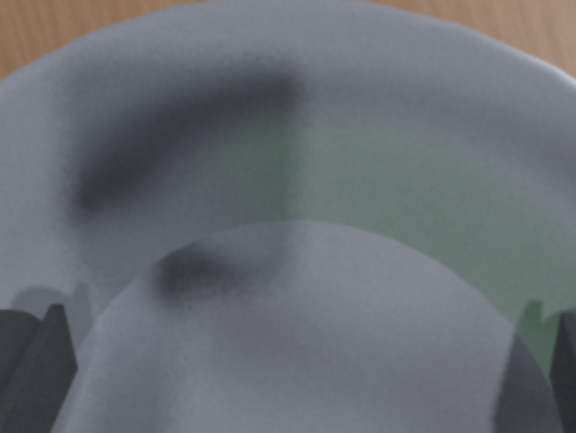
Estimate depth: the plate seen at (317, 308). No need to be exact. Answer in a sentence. It's 16 cm away.
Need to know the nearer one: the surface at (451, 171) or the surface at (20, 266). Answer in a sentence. It's the surface at (451, 171).
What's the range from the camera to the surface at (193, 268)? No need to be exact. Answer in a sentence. The camera is 16 cm from the surface at (193, 268).
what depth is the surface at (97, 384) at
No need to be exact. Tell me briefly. 17 cm, roughly.
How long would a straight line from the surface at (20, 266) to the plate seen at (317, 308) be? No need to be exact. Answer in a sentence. It comes to 6 cm.
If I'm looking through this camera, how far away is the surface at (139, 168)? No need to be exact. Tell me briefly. Looks like 15 cm.
